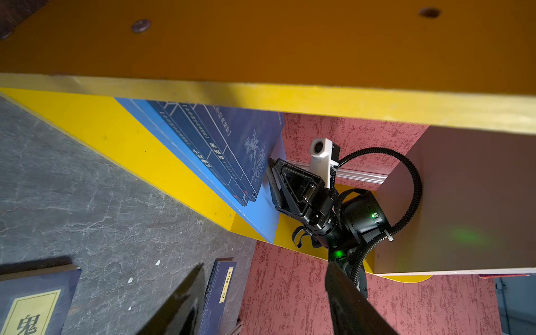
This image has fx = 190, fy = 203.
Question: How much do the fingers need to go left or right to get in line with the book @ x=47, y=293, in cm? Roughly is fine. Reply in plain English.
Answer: About 21cm to the left.

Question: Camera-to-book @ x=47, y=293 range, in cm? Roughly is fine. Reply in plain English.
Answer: 18cm, roughly.

